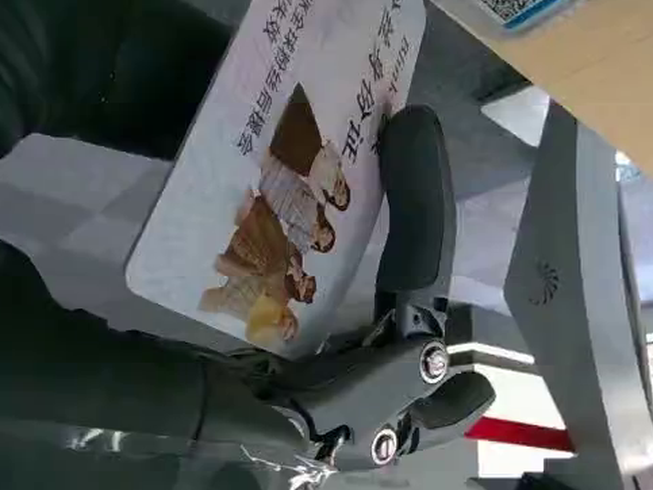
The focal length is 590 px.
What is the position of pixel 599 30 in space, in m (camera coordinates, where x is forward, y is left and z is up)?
(0.198, -0.098, 0.077)

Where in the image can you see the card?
(284, 146)

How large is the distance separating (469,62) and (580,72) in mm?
1212

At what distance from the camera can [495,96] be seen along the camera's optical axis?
1.40 meters

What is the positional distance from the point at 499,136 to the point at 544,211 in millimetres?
443

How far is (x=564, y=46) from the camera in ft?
0.68

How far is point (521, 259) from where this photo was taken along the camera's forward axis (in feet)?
4.11

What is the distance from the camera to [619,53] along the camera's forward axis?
8.20 inches

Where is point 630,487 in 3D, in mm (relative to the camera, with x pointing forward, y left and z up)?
(979, -537, -430)

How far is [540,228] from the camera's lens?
123.4cm

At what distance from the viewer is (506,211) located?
2.04 metres

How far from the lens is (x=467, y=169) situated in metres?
1.79

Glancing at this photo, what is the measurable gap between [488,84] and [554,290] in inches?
21.83

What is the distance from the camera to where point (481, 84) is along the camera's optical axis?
1.42 m
